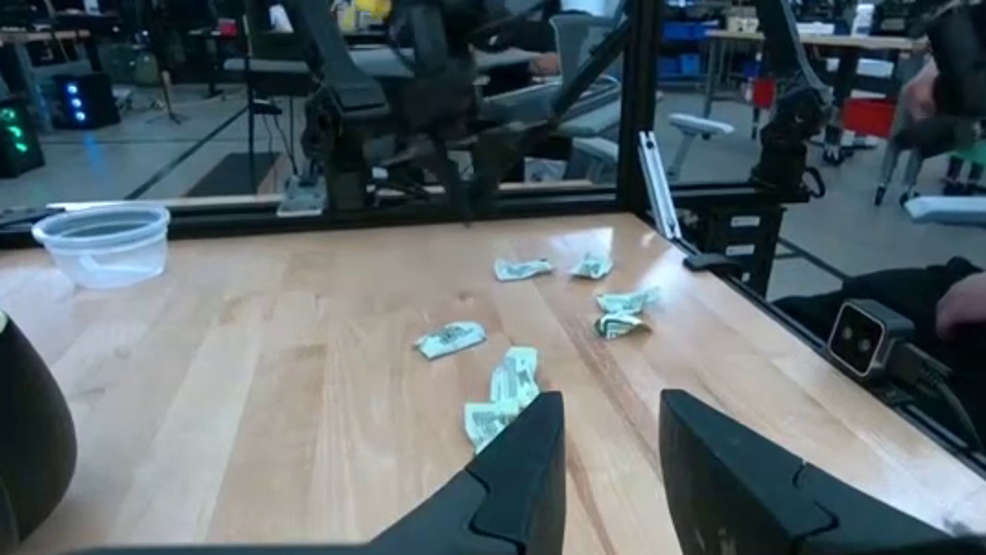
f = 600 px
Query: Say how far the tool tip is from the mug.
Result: around 11.3in
